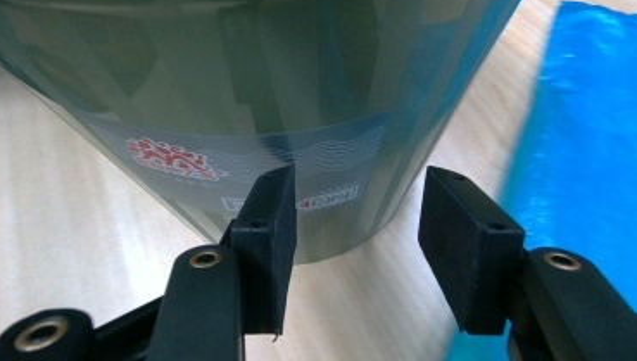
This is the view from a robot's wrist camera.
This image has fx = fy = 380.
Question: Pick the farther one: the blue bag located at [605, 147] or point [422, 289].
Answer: Probably the blue bag located at [605, 147].

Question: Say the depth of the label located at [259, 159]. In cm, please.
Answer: The depth is 9.2cm.

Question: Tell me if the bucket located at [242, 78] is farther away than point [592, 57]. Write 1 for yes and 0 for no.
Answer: 0

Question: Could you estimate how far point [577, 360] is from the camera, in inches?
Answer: Its depth is about 2.0in.

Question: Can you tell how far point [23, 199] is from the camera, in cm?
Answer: It's 23.5cm away.

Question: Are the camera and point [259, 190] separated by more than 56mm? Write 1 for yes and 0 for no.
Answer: 1

